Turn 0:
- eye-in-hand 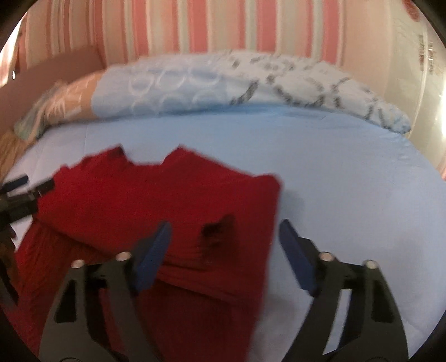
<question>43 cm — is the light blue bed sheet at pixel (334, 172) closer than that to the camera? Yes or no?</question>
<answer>Yes</answer>
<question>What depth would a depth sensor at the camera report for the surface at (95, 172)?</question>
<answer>25.6 cm</answer>
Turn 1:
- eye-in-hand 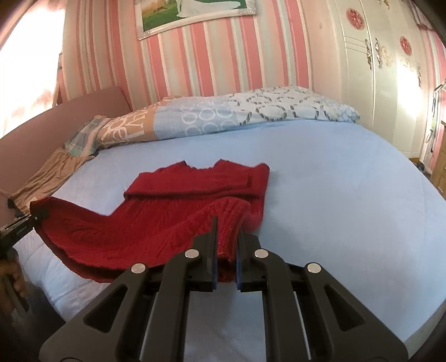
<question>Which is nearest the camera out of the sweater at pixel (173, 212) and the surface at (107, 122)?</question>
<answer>The sweater at pixel (173, 212)</answer>
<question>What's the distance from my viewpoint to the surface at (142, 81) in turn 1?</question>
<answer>163.7 cm</answer>
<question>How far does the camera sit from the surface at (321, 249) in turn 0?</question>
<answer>16.2 cm</answer>
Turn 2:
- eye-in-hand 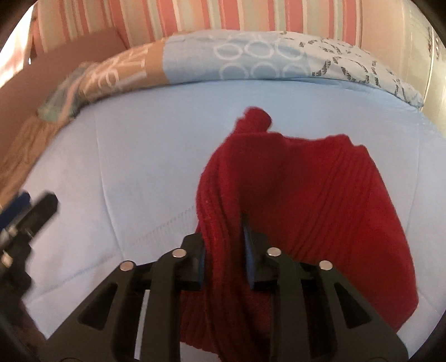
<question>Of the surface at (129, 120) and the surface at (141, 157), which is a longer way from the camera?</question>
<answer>The surface at (129, 120)</answer>
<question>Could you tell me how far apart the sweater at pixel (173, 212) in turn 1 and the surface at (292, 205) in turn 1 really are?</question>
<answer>27.7 cm</answer>
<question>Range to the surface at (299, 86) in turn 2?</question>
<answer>42.6 cm</answer>
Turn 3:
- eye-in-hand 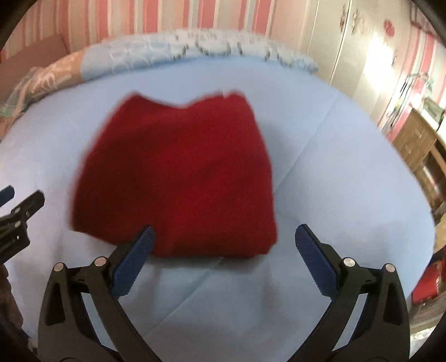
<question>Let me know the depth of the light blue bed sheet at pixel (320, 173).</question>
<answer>25.6 cm</answer>
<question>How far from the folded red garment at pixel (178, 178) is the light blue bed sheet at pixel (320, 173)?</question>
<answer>23.1 cm</answer>
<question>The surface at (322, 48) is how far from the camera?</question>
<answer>87.2 cm</answer>
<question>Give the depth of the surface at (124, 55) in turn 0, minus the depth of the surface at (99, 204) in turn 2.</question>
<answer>86.6 cm</answer>
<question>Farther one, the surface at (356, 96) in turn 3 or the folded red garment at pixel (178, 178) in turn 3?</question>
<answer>The surface at (356, 96) in turn 3</answer>
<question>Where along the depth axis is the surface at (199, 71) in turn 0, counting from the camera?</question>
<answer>40.3 cm</answer>
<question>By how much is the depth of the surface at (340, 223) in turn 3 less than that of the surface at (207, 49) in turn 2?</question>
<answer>25.5 cm</answer>
